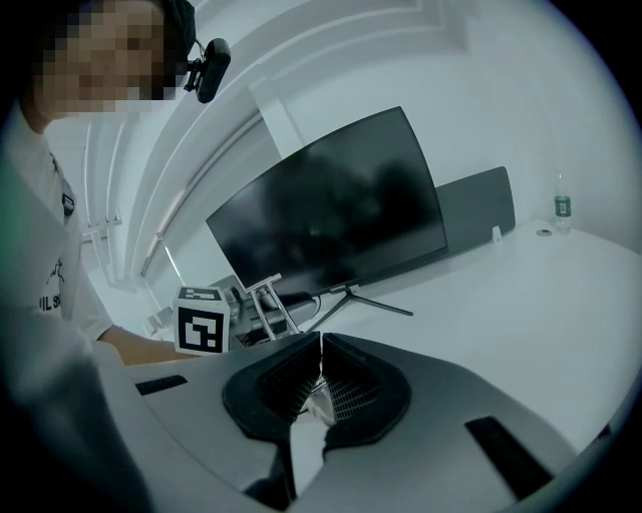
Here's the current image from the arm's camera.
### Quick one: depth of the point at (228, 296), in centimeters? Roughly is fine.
19 cm

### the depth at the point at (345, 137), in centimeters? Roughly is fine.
27 cm

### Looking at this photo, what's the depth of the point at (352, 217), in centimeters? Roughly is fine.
33 cm

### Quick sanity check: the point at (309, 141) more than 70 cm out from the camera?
No

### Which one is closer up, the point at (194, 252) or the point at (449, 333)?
The point at (449, 333)

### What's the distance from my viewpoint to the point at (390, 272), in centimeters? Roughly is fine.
37 cm

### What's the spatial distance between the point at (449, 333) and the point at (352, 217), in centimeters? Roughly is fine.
33 cm

